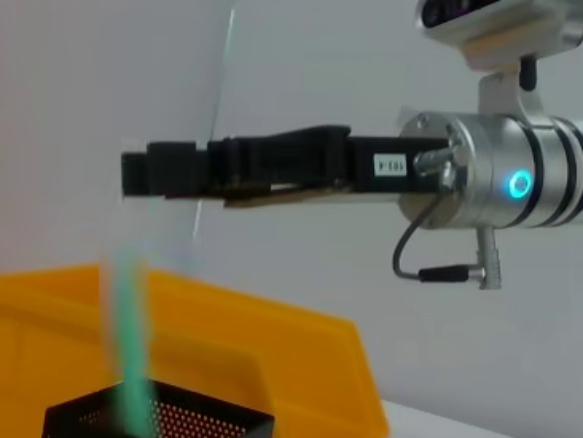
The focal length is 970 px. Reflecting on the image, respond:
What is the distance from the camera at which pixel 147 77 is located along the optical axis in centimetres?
83.6

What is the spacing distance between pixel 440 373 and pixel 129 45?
41.8 cm

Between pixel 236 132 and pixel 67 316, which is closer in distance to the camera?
pixel 67 316

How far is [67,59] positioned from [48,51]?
26 millimetres

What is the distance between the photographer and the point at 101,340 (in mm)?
519

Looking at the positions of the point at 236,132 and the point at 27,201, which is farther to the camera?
the point at 236,132

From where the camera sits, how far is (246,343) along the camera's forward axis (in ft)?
2.069

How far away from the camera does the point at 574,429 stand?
2.917ft

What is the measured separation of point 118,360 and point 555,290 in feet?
1.640

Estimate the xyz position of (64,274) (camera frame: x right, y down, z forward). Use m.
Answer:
(-0.143, 0.035, 0.617)

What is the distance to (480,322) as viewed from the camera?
0.910 metres

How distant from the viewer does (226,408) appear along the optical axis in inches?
17.17

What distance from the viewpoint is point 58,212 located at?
29.46 inches

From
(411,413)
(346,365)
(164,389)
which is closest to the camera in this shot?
(164,389)

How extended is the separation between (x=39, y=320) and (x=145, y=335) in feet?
0.221

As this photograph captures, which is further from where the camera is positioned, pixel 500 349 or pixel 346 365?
pixel 500 349

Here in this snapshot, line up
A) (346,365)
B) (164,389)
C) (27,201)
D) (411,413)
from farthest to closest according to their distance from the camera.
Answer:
(411,413), (27,201), (346,365), (164,389)

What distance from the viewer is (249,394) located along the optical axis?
48.5 cm

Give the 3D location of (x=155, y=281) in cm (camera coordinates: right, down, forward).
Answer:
(-9.2, 4.2, 65.8)

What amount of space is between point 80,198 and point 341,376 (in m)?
0.285

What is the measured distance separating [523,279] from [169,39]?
0.389m

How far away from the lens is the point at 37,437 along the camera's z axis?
0.544 metres

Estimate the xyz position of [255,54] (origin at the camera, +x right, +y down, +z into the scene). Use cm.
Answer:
(-3.6, -16.4, 96.2)
